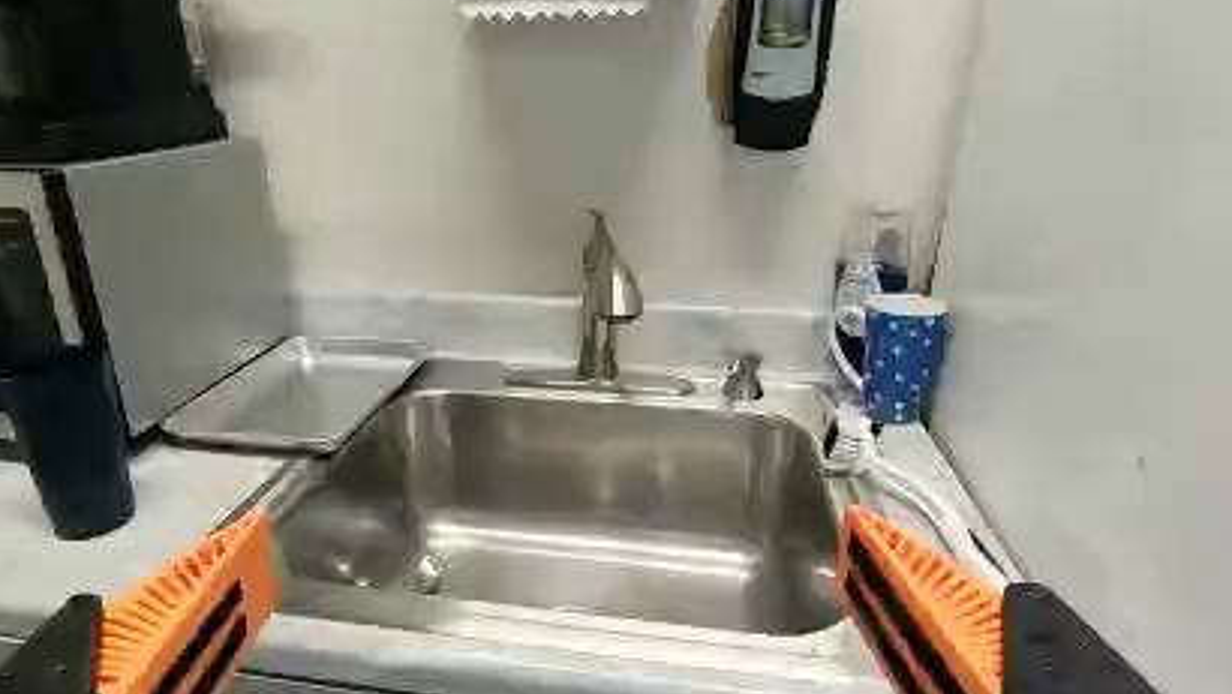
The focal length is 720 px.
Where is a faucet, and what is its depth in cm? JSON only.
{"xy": [614, 298], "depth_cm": 94.0}
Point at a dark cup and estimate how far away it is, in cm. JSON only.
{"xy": [58, 398], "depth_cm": 61.7}
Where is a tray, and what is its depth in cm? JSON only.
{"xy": [304, 395], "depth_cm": 96.3}
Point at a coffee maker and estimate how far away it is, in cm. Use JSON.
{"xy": [19, 28], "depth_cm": 77.5}
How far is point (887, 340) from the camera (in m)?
0.832
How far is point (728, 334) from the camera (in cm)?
102.0
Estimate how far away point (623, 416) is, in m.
0.947
